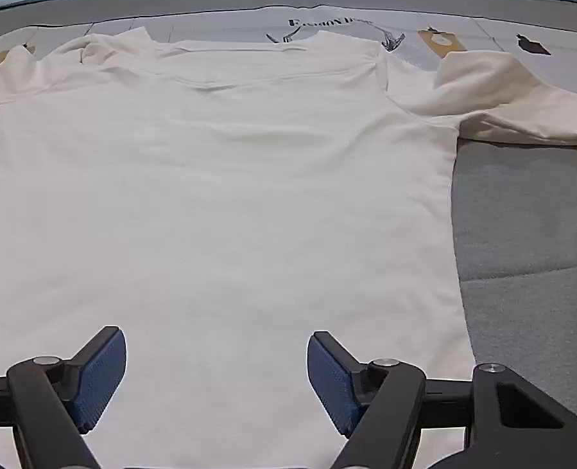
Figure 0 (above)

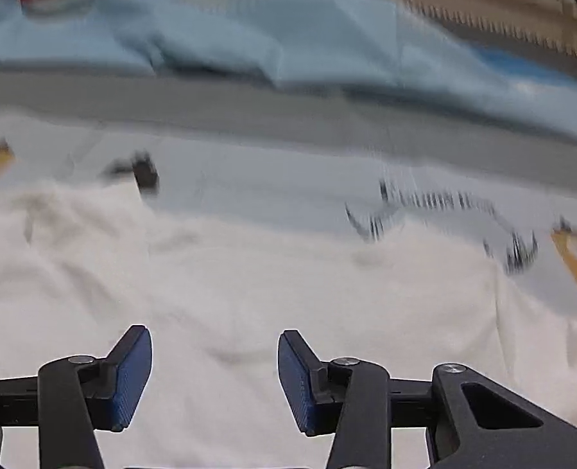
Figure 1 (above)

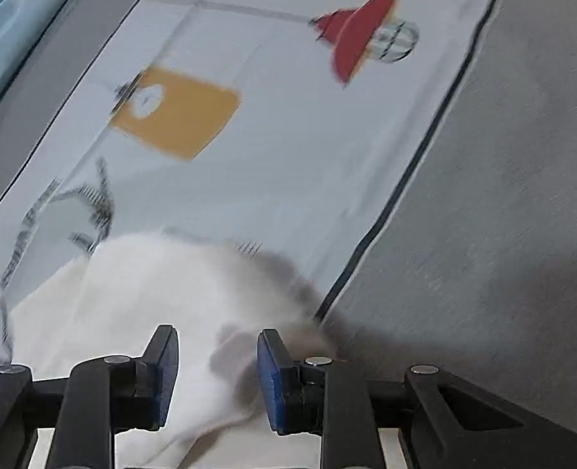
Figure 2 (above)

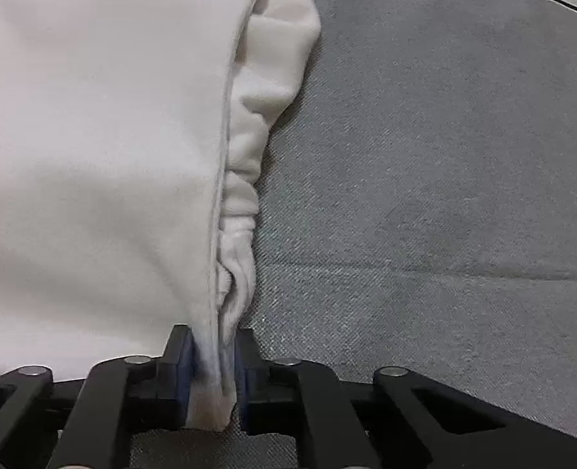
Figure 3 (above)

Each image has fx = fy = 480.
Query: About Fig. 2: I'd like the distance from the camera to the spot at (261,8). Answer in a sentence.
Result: Along the camera's viewing axis, the spot at (261,8) is 0.326 meters out.
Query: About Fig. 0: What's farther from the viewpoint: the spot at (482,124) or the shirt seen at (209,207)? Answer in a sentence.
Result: Of the spot at (482,124) and the shirt seen at (209,207), the camera is farther from the spot at (482,124).
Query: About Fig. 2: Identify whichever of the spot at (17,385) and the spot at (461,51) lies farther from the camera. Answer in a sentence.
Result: For the spot at (17,385) versus the spot at (461,51), the deeper object is the spot at (461,51).
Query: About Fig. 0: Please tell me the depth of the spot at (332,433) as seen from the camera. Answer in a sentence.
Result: The distance between the lens and the spot at (332,433) is 0.247 meters.
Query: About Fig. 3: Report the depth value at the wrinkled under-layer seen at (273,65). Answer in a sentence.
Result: The distance from the camera to the wrinkled under-layer seen at (273,65) is 0.192 meters.
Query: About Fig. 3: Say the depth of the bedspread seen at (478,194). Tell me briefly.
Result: The depth of the bedspread seen at (478,194) is 0.219 meters.
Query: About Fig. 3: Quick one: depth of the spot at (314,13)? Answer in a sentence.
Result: The camera is separated from the spot at (314,13) by 0.218 meters.
